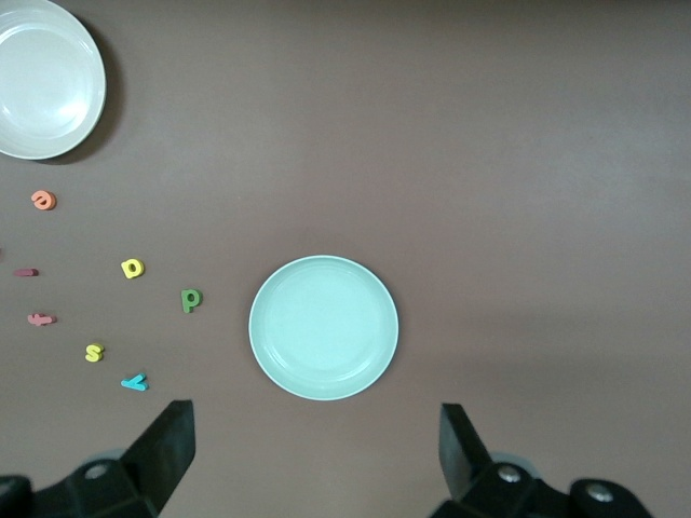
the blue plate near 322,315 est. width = 7.8 inches
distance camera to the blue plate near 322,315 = 22.5 inches
